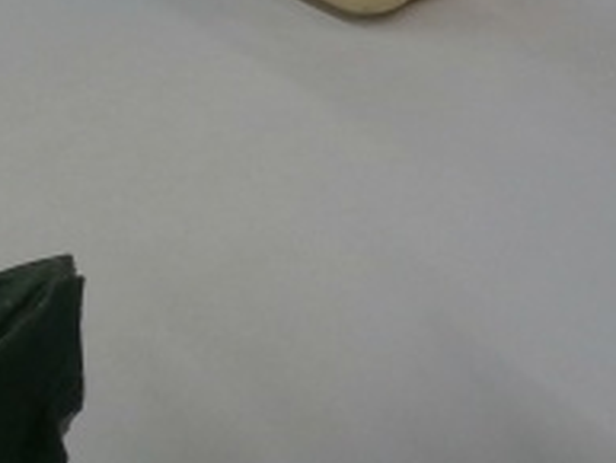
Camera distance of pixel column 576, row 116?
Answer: 262 millimetres
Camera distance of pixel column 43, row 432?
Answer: 76 millimetres
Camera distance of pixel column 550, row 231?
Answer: 220 millimetres
